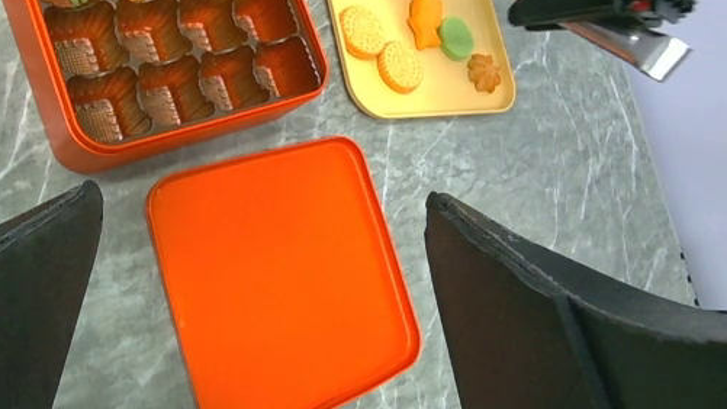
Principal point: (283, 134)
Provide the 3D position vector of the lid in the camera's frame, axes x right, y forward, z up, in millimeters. 3, 403, -113
